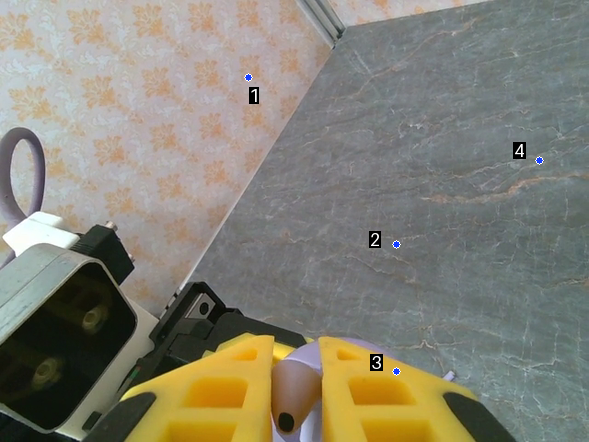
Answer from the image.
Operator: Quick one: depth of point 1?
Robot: Close to 72.2 centimetres.
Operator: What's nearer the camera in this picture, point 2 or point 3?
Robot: The closer one is point 3.
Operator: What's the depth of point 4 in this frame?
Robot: About 36.0 centimetres.
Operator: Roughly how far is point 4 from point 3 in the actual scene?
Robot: roughly 37.7 centimetres
